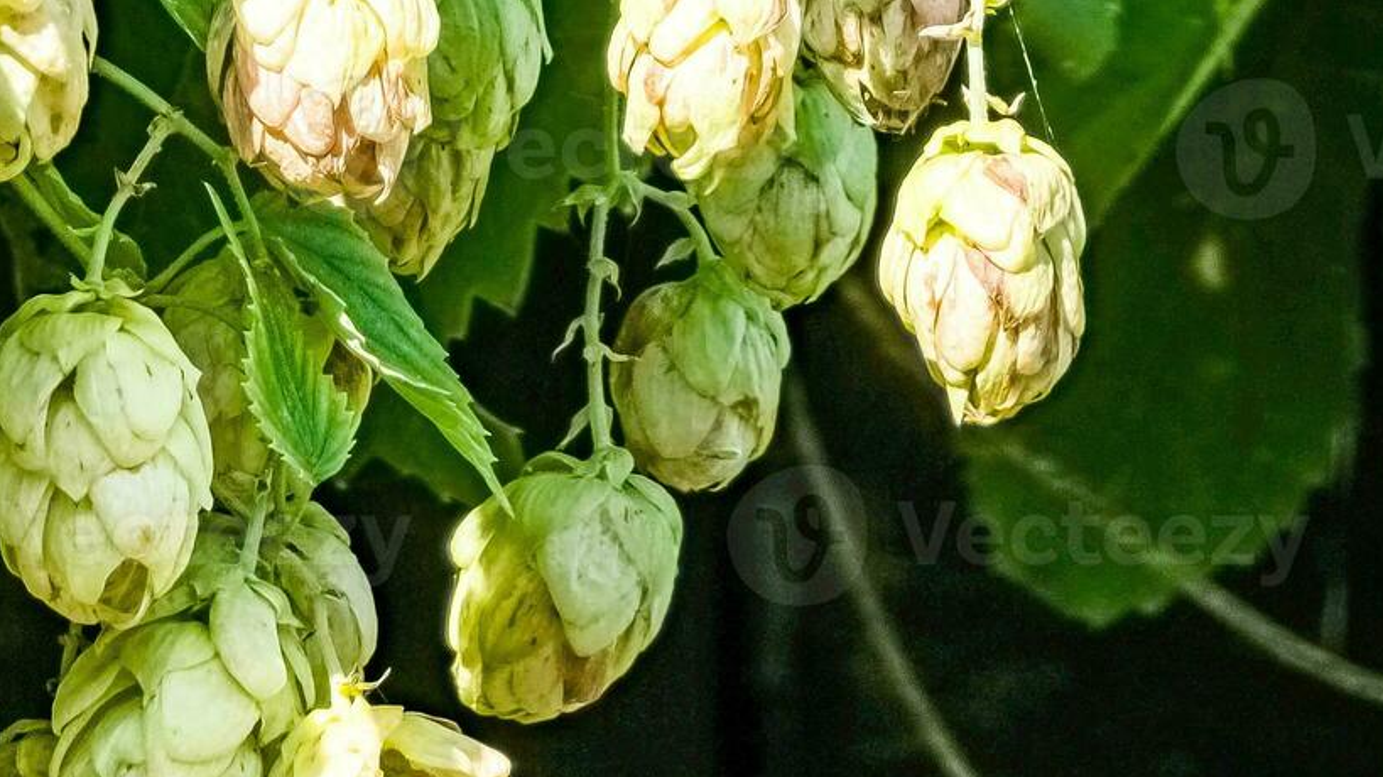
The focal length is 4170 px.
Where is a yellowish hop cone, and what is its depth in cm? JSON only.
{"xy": [988, 267], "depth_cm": 40.0}
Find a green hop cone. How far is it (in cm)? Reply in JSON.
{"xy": [465, 46], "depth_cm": 41.6}
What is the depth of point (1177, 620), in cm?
67.1
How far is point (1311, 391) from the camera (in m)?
0.659
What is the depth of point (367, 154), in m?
0.386
